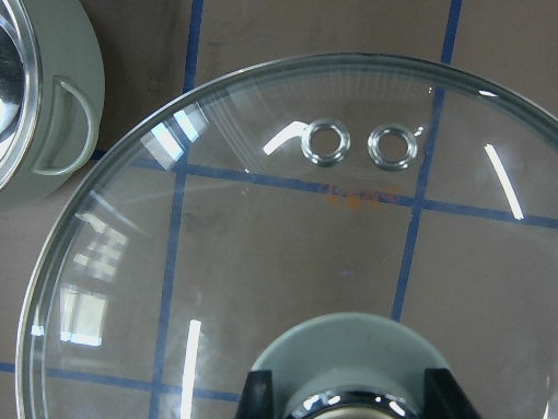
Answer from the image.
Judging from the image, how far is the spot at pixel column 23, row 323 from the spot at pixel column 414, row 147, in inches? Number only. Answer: 6.8
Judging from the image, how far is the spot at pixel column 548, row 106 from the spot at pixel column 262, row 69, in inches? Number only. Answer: 15.4
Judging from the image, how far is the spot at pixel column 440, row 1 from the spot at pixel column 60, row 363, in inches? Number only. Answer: 16.7
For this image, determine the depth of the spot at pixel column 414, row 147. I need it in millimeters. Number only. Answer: 225
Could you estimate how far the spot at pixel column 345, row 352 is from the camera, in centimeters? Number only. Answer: 14.2
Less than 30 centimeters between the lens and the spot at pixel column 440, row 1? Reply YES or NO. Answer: NO.
